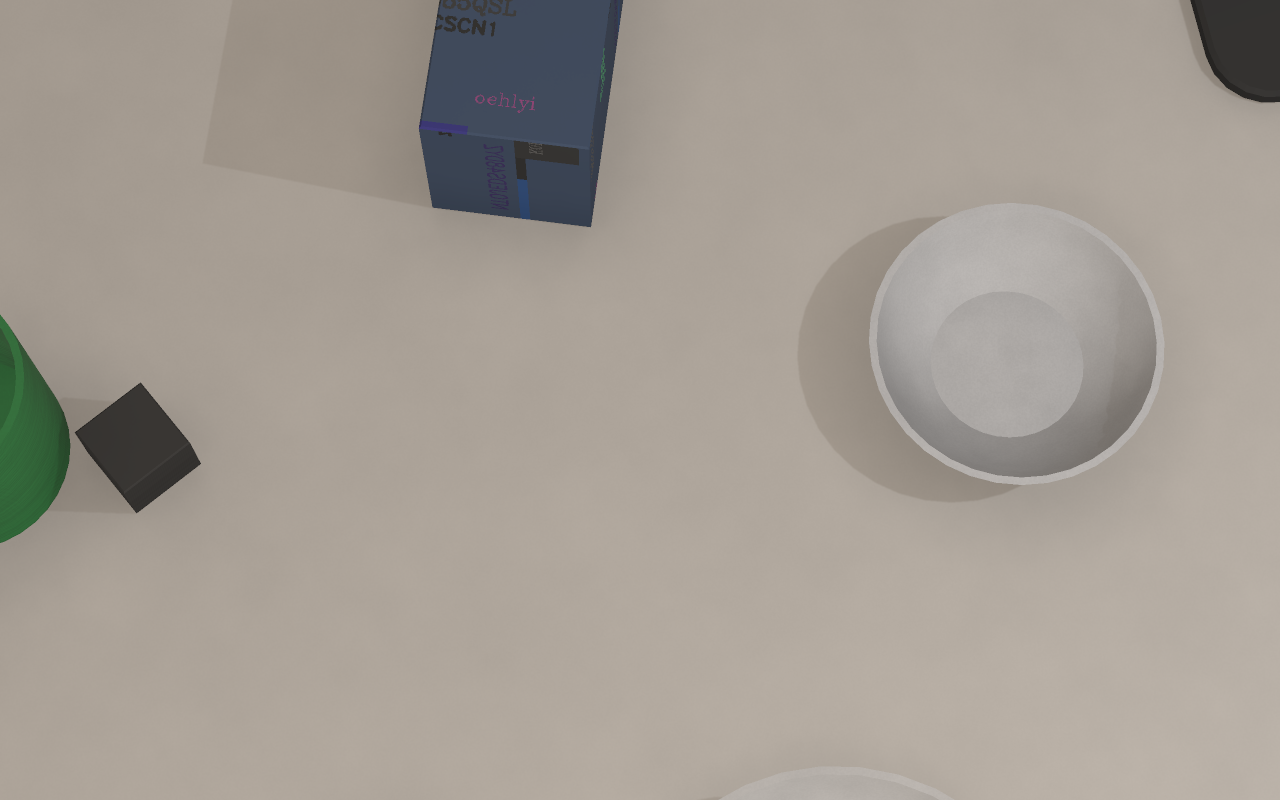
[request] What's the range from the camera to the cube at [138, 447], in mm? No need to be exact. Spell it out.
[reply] one thousand one hundred ten millimetres
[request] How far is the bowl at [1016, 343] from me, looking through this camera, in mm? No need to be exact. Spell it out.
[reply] one thousand one hundred fifty-four millimetres
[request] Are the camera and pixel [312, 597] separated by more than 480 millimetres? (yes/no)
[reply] yes
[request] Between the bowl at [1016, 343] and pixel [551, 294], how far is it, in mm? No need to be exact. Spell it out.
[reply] one hundred eighty-eight millimetres
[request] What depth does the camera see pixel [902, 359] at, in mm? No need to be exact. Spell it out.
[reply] one thousand one hundred forty-two millimetres
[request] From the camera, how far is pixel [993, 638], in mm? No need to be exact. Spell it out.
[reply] one thousand one hundred twenty-four millimetres
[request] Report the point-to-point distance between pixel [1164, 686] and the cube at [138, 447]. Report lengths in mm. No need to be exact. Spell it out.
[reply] four hundred seven millimetres
